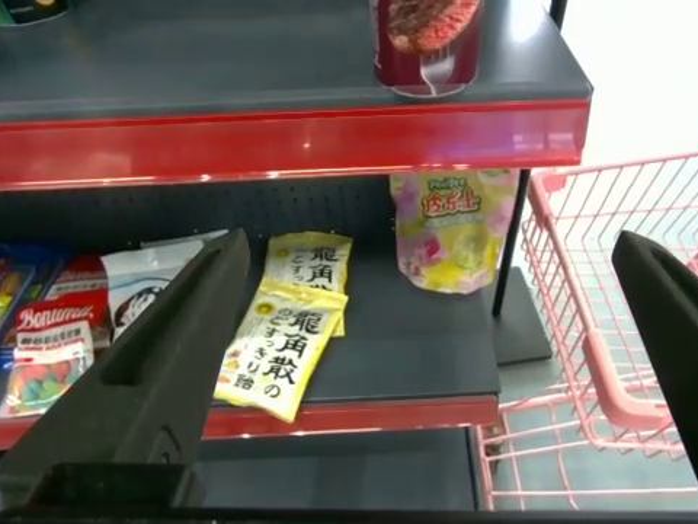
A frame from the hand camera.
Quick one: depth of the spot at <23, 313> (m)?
0.699 m.

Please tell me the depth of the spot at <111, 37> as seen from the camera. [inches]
14.9 in.

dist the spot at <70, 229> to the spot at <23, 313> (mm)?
158 mm.

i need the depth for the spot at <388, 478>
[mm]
905 mm.

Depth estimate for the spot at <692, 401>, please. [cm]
8.7 cm.

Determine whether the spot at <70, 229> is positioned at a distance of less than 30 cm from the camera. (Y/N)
N.

